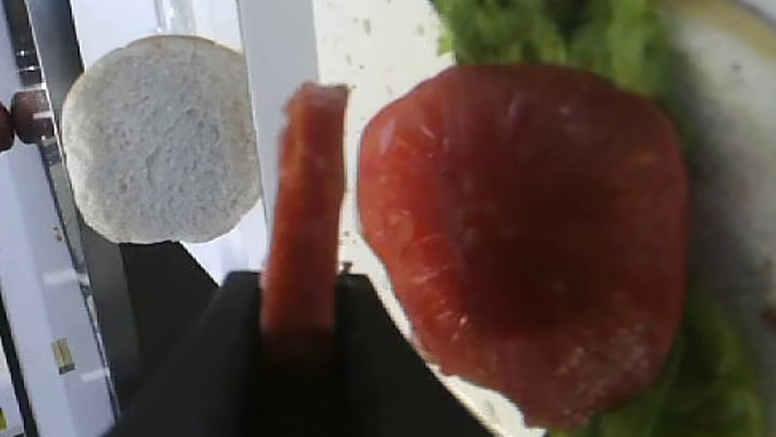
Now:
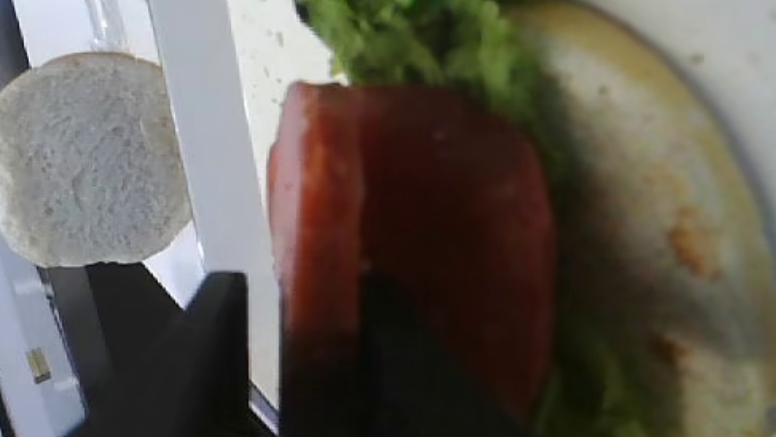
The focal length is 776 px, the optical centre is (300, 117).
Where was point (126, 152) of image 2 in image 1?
[199, 134]
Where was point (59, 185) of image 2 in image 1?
[135, 163]
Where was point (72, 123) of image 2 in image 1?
[150, 103]
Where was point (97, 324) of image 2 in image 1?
[129, 315]
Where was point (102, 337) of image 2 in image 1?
[133, 328]
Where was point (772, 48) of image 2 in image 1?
out of view
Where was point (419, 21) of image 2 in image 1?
out of view
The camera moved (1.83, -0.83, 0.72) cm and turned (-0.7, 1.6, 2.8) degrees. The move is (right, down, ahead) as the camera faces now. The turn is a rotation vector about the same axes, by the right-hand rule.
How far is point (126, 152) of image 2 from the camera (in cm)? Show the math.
In image 1: (199, 134)
Lens distortion: small
Corrected for the turn = (199, 134) rotated by (0.7, -1.6, -2.8) degrees = (178, 130)
Parallax in x = 178 - 126 = 52 px
Pixels from centre = 178 - 300 = -122 px
Depth = (focal length · move right - pixels from centre · move ahead) / parallax = (776 · 1.83 - (-122) · 0.72) / 52 = (1420.08 - (-87.84)) / 52 = 1507.92 / 52 = 29.0 cm
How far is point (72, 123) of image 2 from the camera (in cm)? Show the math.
In image 1: (150, 103)
Lens distortion: small
Corrected for the turn = (150, 103) rotated by (0.7, -1.6, -2.8) degrees = (127, 101)
Parallax in x = 127 - 72 = 55 px
Pixels from centre = 127 - 300 = -173 px
Depth = (focal length · move right - pixels from centre · move ahead) / parallax = (776 · 1.83 - (-173) · 0.72) / 55 = (1420.08 - (-124.56)) / 55 = 1544.64 / 55 = 28.1 cm
